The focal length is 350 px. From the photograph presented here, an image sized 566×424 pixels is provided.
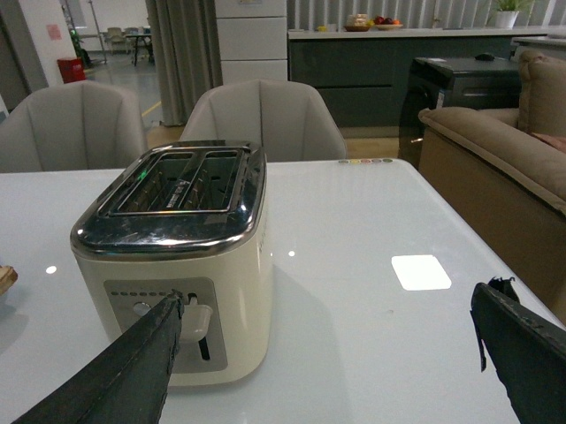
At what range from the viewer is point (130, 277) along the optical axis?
25.8 cm

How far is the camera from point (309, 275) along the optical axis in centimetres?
51.3

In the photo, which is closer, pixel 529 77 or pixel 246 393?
pixel 246 393

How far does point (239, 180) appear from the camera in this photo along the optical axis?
1.130 feet

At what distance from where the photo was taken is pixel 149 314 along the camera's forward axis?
8.6 cm

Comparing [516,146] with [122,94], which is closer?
[122,94]

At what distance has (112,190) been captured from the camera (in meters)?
0.33

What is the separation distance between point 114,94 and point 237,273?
0.96 metres

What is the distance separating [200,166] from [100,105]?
81.3 centimetres

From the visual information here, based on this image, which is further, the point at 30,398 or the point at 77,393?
the point at 30,398

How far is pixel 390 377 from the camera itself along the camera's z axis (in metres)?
0.37

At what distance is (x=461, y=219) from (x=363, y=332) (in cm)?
34.2

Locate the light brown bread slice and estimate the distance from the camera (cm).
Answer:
(3,280), 43.9 cm

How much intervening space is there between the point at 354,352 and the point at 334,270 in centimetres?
14.5

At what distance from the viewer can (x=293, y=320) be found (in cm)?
43.9

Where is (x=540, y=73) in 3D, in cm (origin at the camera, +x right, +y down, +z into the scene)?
(109.3, -60.8, 148.5)

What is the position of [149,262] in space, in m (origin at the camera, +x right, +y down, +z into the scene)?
(-0.096, 0.033, 0.252)

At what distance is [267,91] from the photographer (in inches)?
40.64
